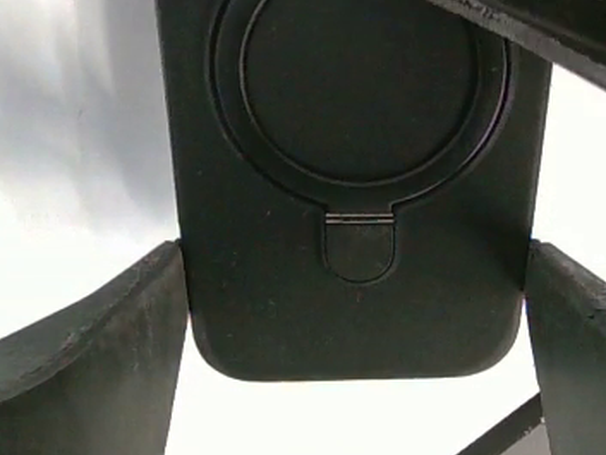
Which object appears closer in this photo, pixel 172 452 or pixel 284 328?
pixel 284 328

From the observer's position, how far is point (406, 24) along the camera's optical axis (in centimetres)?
11.5

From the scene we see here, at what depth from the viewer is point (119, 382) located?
10.4 cm

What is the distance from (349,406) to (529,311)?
12.2 centimetres

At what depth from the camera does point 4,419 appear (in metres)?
0.073

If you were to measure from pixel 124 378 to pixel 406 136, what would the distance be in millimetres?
65

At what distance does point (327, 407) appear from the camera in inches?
9.47

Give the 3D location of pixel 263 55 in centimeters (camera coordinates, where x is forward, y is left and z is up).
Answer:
(11.9, 0.7, 3.1)

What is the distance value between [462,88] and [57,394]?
0.273 ft

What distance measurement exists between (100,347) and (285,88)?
0.055 meters

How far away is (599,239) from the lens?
300 mm

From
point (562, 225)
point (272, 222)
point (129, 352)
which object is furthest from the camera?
point (562, 225)

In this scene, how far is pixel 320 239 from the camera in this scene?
137 millimetres

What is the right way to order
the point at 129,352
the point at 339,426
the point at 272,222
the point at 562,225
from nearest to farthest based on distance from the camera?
1. the point at 129,352
2. the point at 272,222
3. the point at 339,426
4. the point at 562,225

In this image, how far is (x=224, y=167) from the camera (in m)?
0.130

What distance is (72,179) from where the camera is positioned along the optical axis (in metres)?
0.150

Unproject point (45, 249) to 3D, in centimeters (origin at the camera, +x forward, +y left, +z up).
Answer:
(15.4, 5.7, -0.5)

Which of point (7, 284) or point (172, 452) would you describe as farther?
point (172, 452)

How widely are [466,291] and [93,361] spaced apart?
8.0 cm

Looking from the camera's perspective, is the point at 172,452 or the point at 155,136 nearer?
the point at 155,136

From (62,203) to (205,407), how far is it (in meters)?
0.084

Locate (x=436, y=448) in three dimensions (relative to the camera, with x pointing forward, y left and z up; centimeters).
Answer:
(30.1, -5.9, -9.8)

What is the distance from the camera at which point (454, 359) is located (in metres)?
0.153
